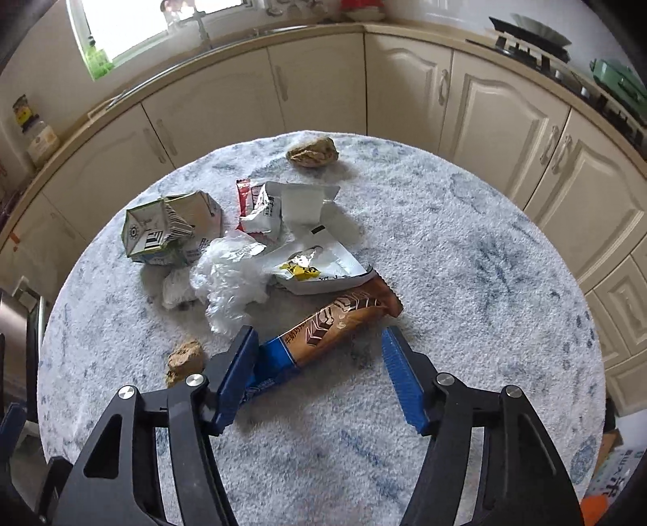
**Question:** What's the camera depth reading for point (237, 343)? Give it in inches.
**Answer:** 3.9 inches

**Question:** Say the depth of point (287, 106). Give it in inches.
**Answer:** 30.0 inches

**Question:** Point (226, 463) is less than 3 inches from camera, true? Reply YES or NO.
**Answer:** NO

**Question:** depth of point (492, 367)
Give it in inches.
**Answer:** 4.3 inches

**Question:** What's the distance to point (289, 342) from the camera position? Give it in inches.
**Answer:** 4.7 inches

